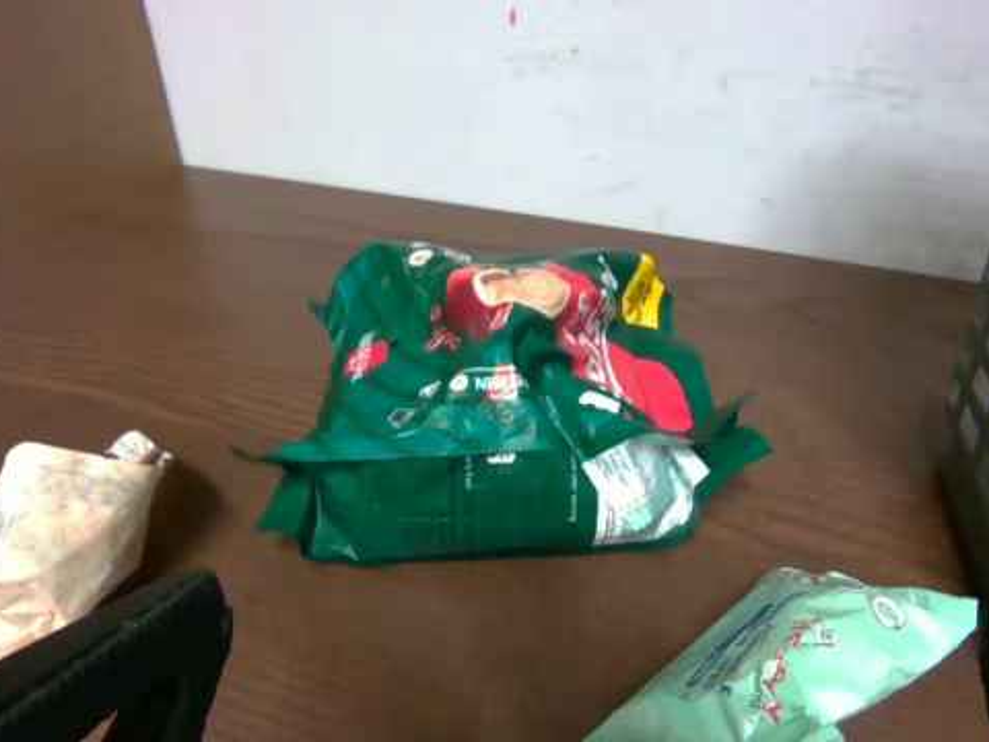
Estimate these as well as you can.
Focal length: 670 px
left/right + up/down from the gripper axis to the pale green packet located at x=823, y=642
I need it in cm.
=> right by 9 centimetres and down by 10 centimetres
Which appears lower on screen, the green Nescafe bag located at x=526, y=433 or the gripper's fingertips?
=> the gripper's fingertips
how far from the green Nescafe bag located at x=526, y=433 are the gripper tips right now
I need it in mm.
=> about 181 millimetres
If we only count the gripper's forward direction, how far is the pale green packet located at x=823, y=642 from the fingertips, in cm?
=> about 8 centimetres
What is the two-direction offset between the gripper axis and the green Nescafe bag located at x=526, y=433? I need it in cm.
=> left by 1 centimetre and down by 7 centimetres
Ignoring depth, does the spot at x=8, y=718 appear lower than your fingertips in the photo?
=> yes
